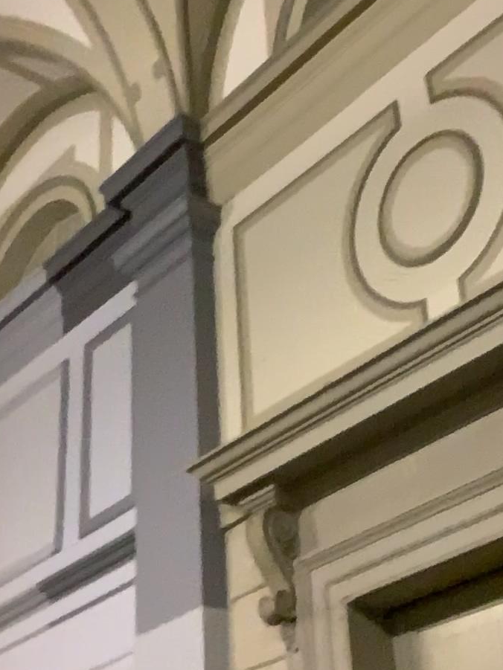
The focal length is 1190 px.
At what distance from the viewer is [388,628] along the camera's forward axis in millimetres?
4884

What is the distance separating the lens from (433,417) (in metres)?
4.60

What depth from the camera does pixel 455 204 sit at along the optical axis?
4952 millimetres

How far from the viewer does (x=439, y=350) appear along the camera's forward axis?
14.3ft

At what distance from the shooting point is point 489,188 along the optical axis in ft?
15.8

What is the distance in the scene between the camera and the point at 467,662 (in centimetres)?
453
